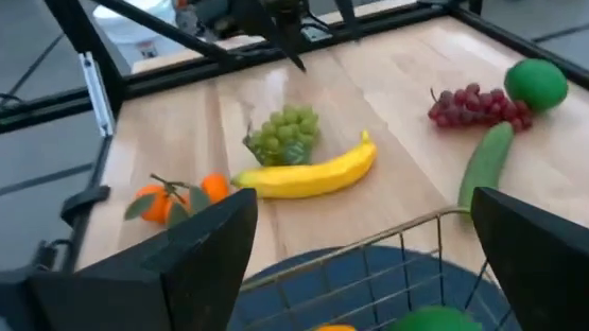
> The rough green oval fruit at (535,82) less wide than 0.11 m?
Yes
